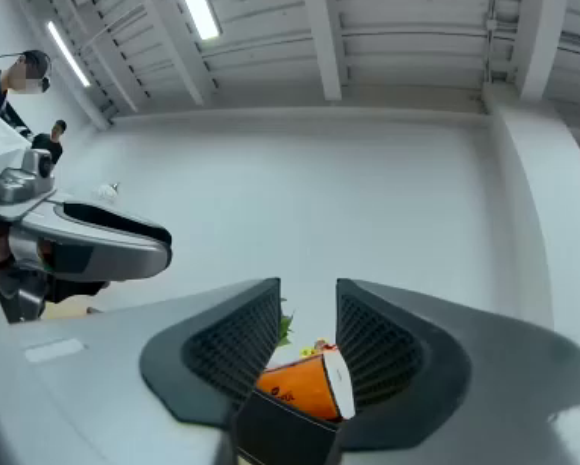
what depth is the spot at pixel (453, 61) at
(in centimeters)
From the viewpoint of this photo, the spot at pixel (453, 61) is 115.4 cm away.

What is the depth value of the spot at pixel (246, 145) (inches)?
Along the camera's viewing axis, the spot at pixel (246, 145) is 73.7 in out.

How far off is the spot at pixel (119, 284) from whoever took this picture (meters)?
The distance from the camera to the spot at pixel (119, 284) is 1.646 m.

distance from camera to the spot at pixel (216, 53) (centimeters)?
Relative to the camera, the spot at pixel (216, 53) sits at a depth of 186.7 cm.

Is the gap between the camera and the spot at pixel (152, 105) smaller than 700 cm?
Yep

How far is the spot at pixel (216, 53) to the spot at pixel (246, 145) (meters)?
In the real scene, the spot at pixel (216, 53) and the spot at pixel (246, 145) are separated by 1.135 m, point to point.

